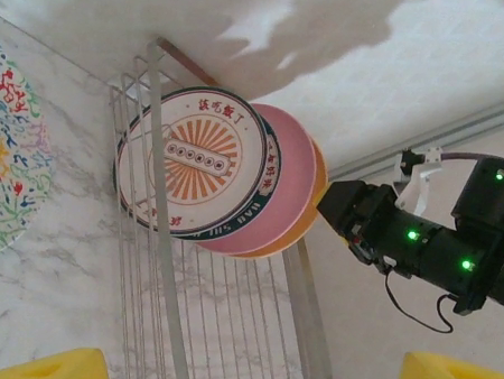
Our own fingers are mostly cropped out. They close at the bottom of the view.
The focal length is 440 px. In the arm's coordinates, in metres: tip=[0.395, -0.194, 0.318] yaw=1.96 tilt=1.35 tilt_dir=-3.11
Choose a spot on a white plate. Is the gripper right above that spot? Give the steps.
White plate: pixel (193, 160)
Where the gripper would land: left of the image
Offset right in the image ≈ 0.173 m
Offset up in the image ≈ 0.330 m
Image right, in the arm's axes = (cos(yaw), sin(yaw)) = (cos(1.96), sin(1.96)) = (-0.379, 0.925)
Image up, in the arm's axes = (-sin(yaw), cos(yaw)) = (-0.925, -0.379)
Move = offset right × image right + offset up × image up = 0.173 × (-0.379, 0.925) + 0.330 × (-0.925, -0.379) = (-0.371, 0.035) m
New position = tip + move = (0.395, -0.194) + (-0.371, 0.035) = (0.024, -0.159) m
Length of the move = √((-0.371)² + 0.035²) = 0.373 m
Lined up (within 0.02 m)? 0.373 ≥ 0.02, so no
